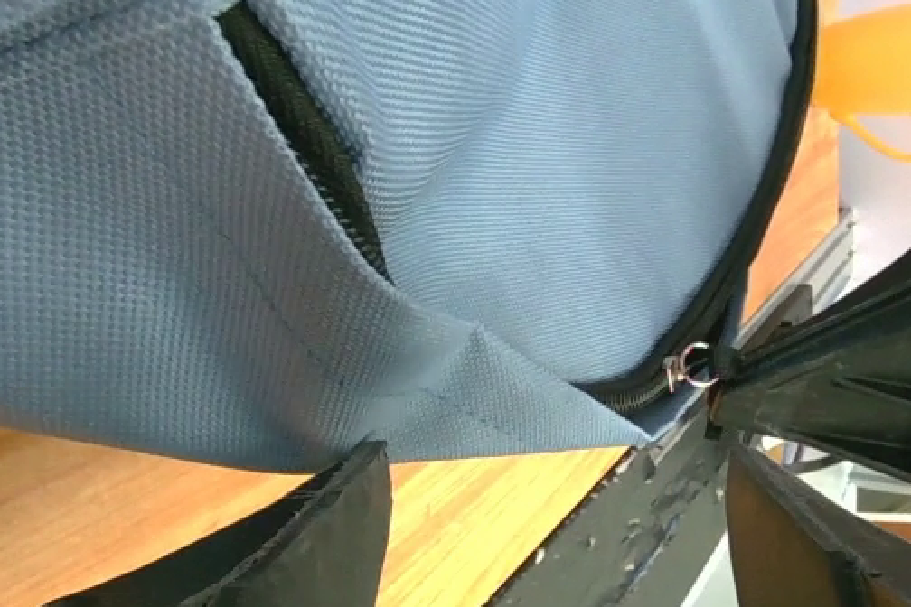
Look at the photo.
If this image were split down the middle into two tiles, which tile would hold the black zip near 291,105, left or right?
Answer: left
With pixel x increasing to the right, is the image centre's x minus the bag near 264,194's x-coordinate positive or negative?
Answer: positive
